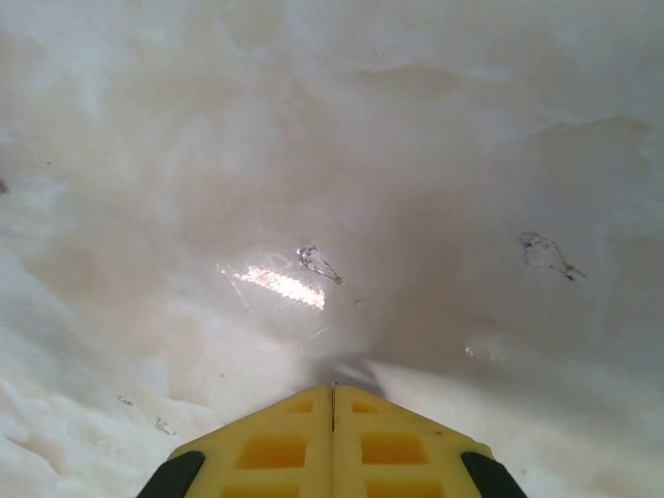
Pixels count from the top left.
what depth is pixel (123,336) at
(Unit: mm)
125

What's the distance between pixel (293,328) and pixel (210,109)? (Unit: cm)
5.9

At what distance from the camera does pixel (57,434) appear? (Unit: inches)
5.8

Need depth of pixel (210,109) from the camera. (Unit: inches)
3.8

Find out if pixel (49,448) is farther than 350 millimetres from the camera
No

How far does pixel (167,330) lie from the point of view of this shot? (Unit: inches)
4.7

